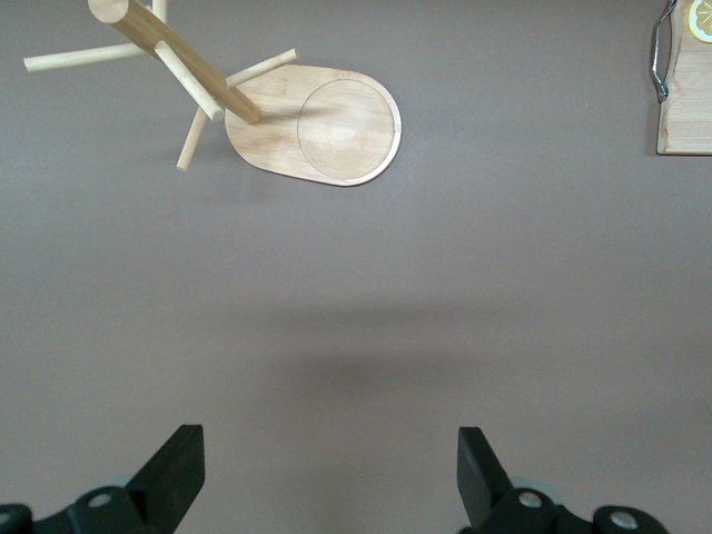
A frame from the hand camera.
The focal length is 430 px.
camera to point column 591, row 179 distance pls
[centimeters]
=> around 52.4 centimeters
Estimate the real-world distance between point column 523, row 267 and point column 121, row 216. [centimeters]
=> around 52.1 centimeters
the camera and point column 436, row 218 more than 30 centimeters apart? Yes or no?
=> yes
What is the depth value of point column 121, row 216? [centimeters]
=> around 55.8 centimeters
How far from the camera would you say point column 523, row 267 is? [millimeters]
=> around 542 millimeters
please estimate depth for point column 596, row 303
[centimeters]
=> around 54.3 centimeters
